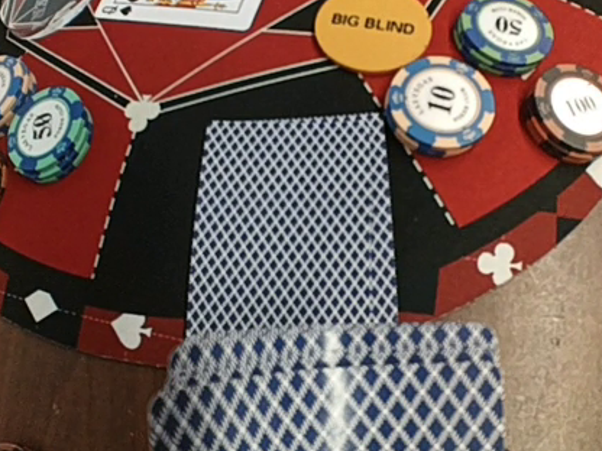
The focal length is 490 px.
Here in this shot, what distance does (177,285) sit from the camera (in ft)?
0.555

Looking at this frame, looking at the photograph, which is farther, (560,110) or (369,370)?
(560,110)

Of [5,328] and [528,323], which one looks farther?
[5,328]

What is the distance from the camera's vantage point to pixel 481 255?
0.524 feet

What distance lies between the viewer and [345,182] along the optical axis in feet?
0.558

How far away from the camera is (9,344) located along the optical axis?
0.173m

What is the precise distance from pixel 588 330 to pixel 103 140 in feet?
0.663

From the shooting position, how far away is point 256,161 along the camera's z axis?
177 millimetres

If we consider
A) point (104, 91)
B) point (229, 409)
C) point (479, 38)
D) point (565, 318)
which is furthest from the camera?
point (104, 91)

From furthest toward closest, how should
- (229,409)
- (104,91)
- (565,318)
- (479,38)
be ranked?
1. (104,91)
2. (479,38)
3. (565,318)
4. (229,409)

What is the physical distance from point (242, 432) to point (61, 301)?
137 mm

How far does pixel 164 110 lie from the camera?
0.192m

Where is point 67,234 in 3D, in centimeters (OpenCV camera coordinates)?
(-9.4, 0.4, 18.1)

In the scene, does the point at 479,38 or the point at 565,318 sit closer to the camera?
the point at 565,318

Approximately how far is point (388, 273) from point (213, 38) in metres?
0.126

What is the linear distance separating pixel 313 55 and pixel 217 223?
0.261 feet

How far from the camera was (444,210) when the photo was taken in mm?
166

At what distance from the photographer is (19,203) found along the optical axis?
18.8cm

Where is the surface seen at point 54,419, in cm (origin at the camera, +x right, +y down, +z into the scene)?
(-9.6, 7.4, 16.2)

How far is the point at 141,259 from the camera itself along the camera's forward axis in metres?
0.174

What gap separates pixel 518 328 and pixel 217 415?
0.402 ft

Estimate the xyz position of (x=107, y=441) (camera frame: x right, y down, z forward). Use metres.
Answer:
(-0.072, 0.078, 0.157)

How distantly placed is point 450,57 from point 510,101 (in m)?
0.031
